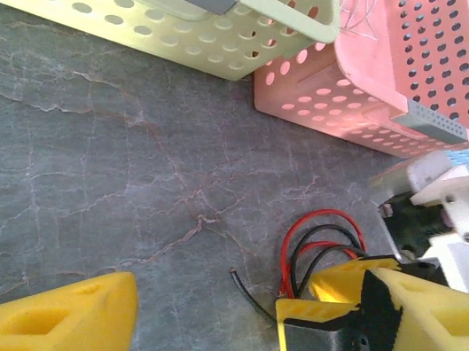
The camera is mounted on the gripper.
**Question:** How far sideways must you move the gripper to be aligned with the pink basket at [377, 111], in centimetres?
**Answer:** 8.2 centimetres right.

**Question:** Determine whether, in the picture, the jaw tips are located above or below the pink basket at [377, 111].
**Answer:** Below.

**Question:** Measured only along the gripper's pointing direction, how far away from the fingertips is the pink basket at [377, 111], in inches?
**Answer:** 5.7 inches.

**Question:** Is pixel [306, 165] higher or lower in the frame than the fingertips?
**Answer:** Higher.

